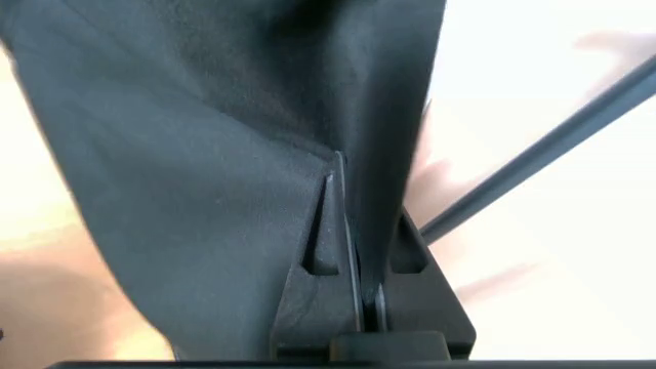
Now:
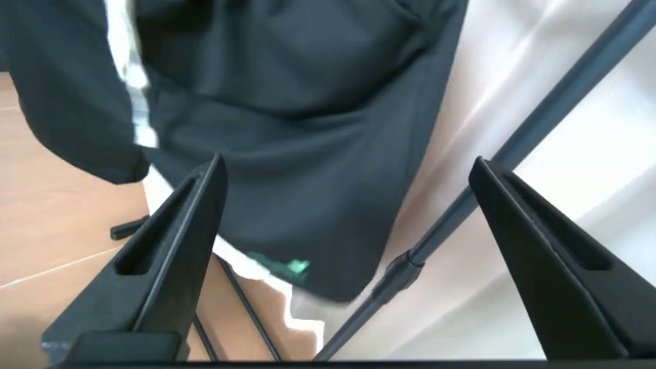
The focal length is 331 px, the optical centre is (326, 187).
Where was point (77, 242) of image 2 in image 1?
[36, 178]
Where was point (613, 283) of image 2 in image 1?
on the gripper
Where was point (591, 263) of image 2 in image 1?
on the gripper
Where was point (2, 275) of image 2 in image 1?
out of view
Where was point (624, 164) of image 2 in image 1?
[624, 182]
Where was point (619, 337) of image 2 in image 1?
on the gripper
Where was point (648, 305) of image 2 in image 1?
on the gripper
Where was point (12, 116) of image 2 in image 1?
out of view
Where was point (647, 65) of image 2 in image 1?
out of view
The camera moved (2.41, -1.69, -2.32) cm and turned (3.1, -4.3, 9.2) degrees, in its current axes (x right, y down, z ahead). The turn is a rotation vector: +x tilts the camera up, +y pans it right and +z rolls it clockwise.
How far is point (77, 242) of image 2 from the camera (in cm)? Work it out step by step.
Match in image 1: (36, 178)
Lens distortion: small
With the camera's turn undone = (36, 178) rotated by (-3.1, 4.3, -9.2) degrees = (80, 238)
Shift in y = 238 − 242 = -4 px, too small to triangulate
Depth by eye ≈ 109.5 cm
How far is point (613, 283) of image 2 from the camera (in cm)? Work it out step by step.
Match in image 1: it moves with the camera, so can't triangulate
Depth by eye ≈ 8.4 cm
